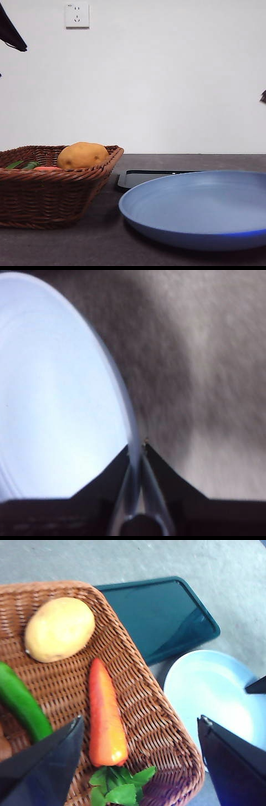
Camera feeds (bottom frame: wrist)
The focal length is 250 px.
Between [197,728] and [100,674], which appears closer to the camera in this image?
[100,674]

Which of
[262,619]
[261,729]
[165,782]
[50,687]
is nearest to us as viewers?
[165,782]

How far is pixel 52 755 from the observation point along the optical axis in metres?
0.082

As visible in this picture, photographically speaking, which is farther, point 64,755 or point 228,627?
point 228,627

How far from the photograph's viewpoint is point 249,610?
61.8 centimetres

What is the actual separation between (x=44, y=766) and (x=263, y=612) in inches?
27.46

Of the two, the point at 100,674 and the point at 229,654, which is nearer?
the point at 100,674

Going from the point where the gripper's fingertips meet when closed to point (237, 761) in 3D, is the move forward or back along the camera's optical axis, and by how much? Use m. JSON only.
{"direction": "back", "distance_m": 0.056}

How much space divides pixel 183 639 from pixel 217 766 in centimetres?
38.5

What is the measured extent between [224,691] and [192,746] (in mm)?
194

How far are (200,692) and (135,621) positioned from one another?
0.162 m

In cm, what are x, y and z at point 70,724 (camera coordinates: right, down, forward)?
(-2.5, 2.1, 10.4)

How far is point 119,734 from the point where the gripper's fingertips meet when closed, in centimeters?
14.7

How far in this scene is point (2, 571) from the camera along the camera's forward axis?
14.70 inches

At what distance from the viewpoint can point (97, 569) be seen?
46.1cm

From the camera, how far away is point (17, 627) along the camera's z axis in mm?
321

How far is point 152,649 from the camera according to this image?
1.362 ft

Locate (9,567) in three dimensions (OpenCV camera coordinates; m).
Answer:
(-0.184, -0.156, 0.382)

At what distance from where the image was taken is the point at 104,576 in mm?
459

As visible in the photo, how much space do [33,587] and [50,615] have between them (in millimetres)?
49

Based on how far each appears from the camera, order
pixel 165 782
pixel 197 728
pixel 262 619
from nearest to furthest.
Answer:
pixel 165 782 < pixel 197 728 < pixel 262 619

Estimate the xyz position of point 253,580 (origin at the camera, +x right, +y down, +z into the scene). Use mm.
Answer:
(341, -263, 708)

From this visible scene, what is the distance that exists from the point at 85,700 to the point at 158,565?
14.62 inches

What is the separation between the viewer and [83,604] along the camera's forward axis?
31.1cm

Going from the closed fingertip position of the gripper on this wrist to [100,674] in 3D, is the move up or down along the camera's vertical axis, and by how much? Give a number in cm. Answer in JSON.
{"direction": "up", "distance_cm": 2.5}

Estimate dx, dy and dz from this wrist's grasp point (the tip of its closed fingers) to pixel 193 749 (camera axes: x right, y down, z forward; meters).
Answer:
(0.063, 0.058, 0.146)

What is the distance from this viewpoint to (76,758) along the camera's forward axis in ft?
0.343
